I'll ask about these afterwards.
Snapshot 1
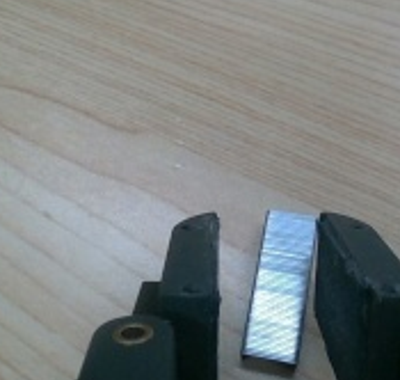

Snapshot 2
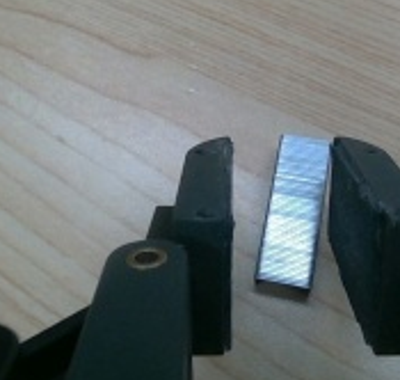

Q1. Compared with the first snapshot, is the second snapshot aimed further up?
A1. no

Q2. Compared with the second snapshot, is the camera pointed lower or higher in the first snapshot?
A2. higher

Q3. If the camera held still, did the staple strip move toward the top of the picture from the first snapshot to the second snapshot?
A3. yes

